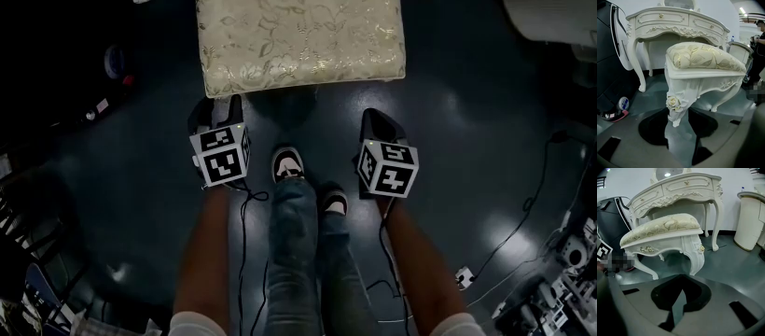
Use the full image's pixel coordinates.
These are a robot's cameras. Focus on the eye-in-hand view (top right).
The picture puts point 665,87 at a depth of 585 mm.
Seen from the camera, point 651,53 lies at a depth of 599 mm.
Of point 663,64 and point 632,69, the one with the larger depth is point 663,64.
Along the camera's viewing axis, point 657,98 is 459 mm out.
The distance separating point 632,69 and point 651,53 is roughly 385 mm.
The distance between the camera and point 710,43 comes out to 377 mm.
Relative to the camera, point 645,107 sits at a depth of 367 mm.
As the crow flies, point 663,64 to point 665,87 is 423 mm.
